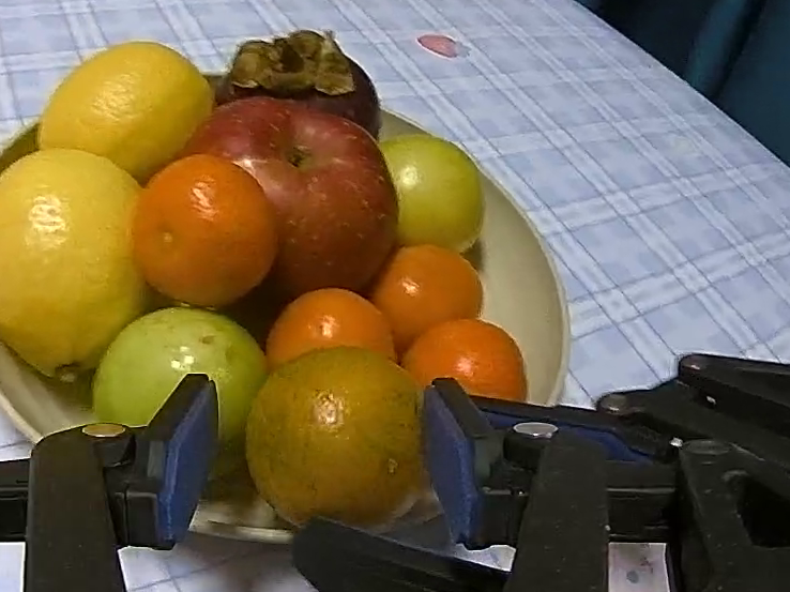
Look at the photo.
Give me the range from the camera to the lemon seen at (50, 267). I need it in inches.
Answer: 7.7
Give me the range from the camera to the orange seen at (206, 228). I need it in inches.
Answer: 7.5
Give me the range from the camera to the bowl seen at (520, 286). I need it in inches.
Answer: 10.8
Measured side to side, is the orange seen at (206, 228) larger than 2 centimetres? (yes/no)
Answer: yes
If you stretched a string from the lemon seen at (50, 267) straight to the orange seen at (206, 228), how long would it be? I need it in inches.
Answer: 1.7
